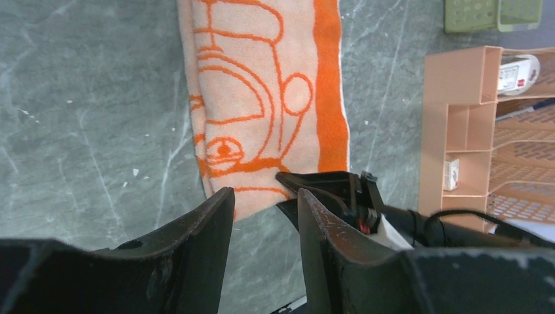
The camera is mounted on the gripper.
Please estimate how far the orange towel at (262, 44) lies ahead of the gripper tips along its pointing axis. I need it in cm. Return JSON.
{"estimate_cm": 17.5}
